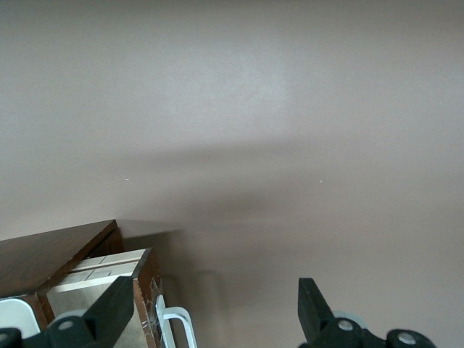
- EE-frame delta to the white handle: 7.6 centimetres left, then 15.2 centimetres down, then 17.3 centimetres forward
